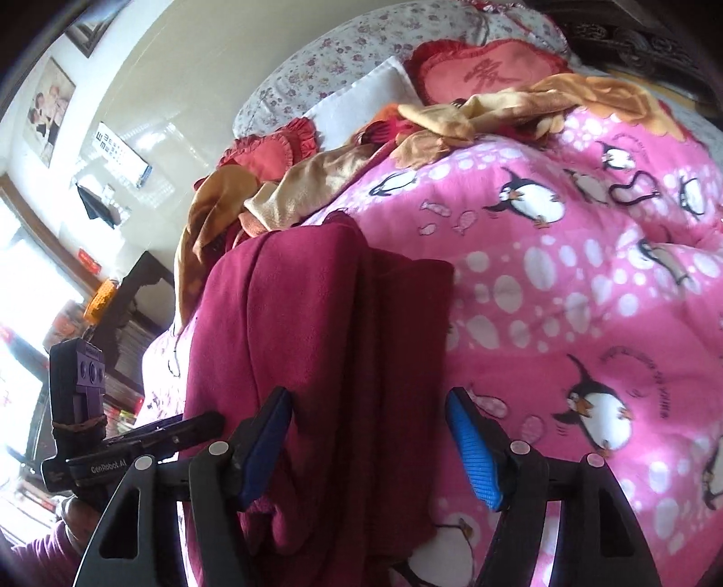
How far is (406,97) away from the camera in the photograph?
19.90 inches

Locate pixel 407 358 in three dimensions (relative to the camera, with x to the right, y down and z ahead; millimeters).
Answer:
(21, 18, 130)

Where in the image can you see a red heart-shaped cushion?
[479, 72]

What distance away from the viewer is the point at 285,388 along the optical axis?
0.360 feet

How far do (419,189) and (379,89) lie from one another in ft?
1.798

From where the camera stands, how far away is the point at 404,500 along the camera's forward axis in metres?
0.106

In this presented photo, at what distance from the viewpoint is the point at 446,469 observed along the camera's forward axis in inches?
4.37

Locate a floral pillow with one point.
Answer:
(344, 59)

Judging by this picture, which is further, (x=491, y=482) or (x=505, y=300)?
(x=505, y=300)

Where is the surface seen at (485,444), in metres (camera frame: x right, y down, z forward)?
(0.037, 0.038, 0.074)

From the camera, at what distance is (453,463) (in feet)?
0.364

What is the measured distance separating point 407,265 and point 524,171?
0.377ft

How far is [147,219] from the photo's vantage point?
4.007ft

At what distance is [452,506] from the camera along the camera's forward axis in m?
0.103

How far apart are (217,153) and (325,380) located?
136.7 centimetres

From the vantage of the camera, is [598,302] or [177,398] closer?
[598,302]

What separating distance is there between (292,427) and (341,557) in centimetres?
6.6

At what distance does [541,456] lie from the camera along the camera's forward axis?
2.53 inches

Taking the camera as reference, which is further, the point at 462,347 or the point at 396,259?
the point at 396,259
